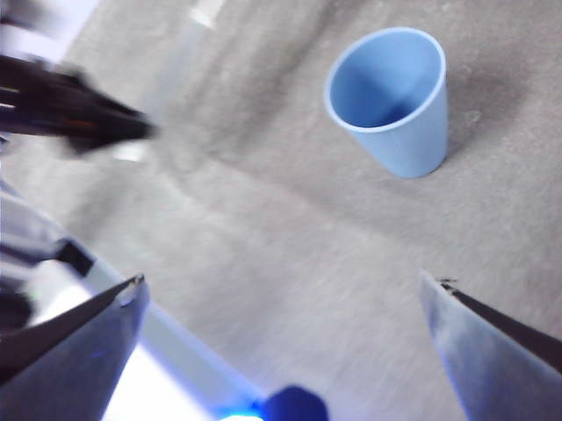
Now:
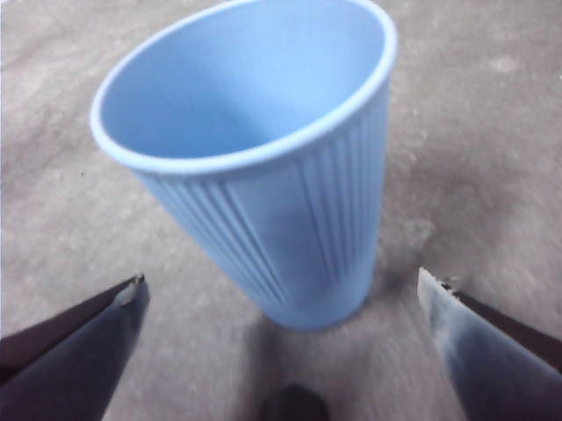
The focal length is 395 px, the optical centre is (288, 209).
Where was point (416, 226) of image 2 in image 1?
[471, 115]
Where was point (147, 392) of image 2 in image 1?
[345, 214]
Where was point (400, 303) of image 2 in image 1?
[462, 158]
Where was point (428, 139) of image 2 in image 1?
[478, 55]
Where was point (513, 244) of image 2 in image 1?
[523, 117]
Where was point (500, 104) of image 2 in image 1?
[526, 21]
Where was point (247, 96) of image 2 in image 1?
[374, 71]
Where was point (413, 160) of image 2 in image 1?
[469, 71]
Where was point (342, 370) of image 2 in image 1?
[434, 191]
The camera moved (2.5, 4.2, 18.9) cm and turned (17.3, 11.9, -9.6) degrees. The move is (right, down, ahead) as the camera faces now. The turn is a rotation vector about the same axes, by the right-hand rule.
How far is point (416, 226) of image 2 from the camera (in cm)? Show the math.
Match in image 1: (471, 115)
Lens distortion: small
Without the rotation = (471, 115) rotated by (-17.3, -11.9, 9.6) degrees = (379, 261)
Shift in x = 379 - 416 = -37 px
Pixels from centre = 379 - 288 = 91 px
Depth = (focal length * move right - pixels from centre * move ahead) / shift = (395 * 2.5 - 91 * 18.9) / (-37) = (987.5 - 1719.9) / (-37) = -732.4 / (-37) = 19.8 cm
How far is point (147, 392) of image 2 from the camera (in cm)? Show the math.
Match in image 1: (345, 214)
Lens distortion: small
Without the rotation = (345, 214) rotated by (-17.3, -11.9, 9.6) degrees = (251, 340)
Shift in x = 251 - 147 = 104 px
Pixels from centre = 251 - 288 = -37 px
Depth = (focal length * move right - pixels from centre * move ahead) / shift = (395 * 2.5 - (-37) * 18.9) / 104 = (987.5 - (-699.3)) / 104 = 1686.8 / 104 = 16.2 cm
